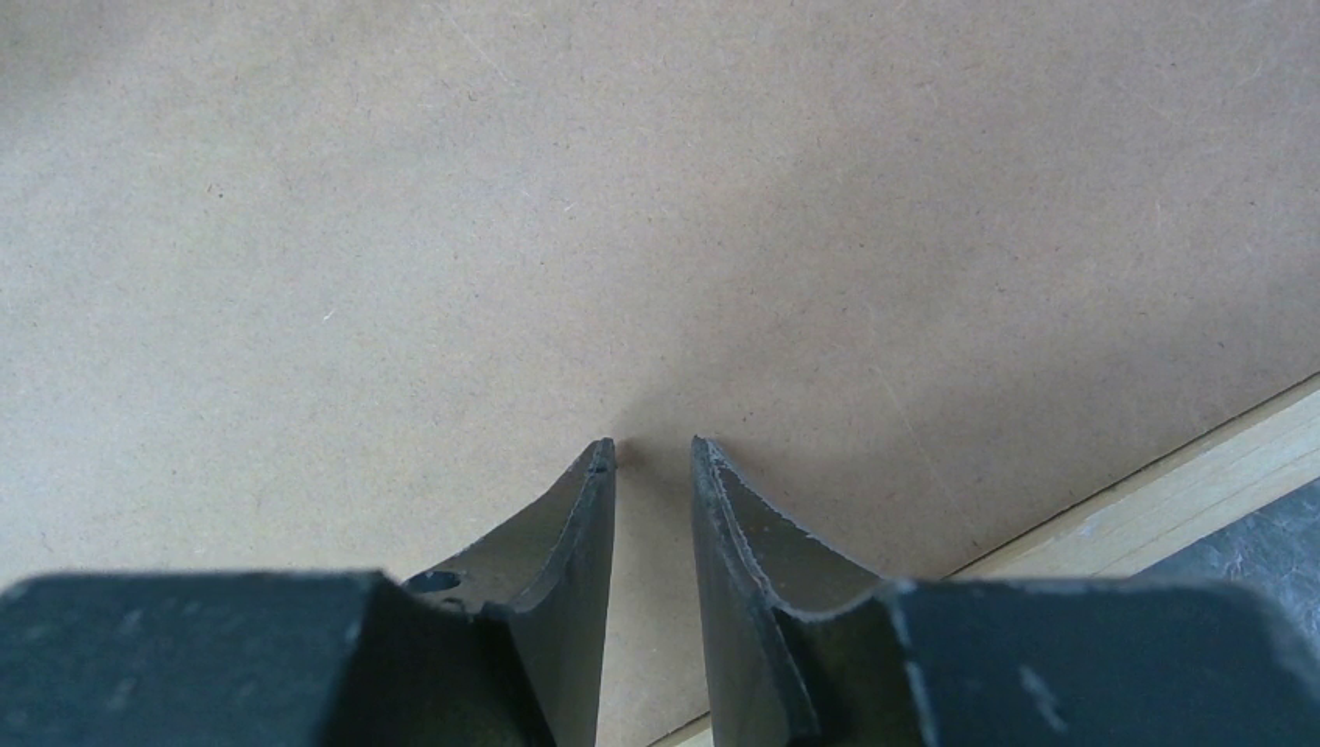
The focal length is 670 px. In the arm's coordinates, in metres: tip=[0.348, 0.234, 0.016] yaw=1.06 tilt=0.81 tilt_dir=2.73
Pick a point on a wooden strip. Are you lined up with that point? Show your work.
Wooden strip: pixel (1249, 462)
Where the gripper would land if lowered straight down: (654, 447)
Error right in the image ≈ 0.123 m
Error up in the image ≈ 0.000 m
Image right, in the arm's axes = (cos(yaw), sin(yaw)) = (cos(1.06), sin(1.06)) = (0.489, 0.872)
Image up, in the arm's axes = (-sin(yaw), cos(yaw)) = (-0.872, 0.489)
Move = error right × image right + error up × image up = 0.123 × (0.489, 0.872) + 0.000 × (-0.872, 0.489) = (0.060, 0.107) m
New position = tip + move = (0.348, 0.234) + (0.060, 0.107) = (0.408, 0.341) m
Length of the move = √(0.060² + 0.107²) = 0.123 m
Lined up (within 0.02 m)? 0.123 ≥ 0.02, so no
